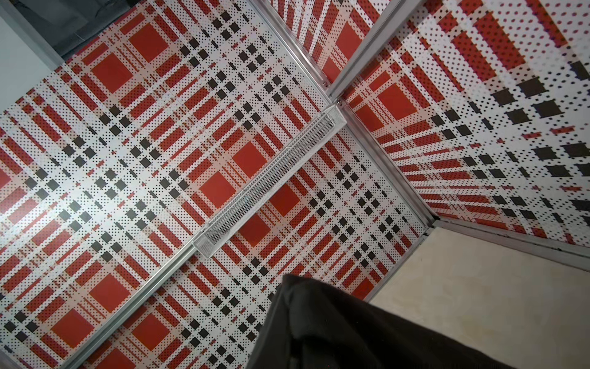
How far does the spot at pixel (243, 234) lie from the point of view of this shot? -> The distance from the camera to the spot at pixel (243, 234) is 57.5cm.
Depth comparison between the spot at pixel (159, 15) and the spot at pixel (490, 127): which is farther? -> Of the spot at pixel (159, 15) and the spot at pixel (490, 127), the camera is farther from the spot at pixel (159, 15).
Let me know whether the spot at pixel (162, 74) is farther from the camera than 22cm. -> Yes
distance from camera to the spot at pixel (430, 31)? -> The distance between the camera and the spot at pixel (430, 31) comes out to 29.3cm.
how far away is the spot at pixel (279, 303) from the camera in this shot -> The depth of the spot at pixel (279, 303) is 8.2cm.
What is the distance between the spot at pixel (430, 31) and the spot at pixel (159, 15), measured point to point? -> The distance separating the spot at pixel (430, 31) and the spot at pixel (159, 15) is roughly 63.2cm.
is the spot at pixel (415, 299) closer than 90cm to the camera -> Yes
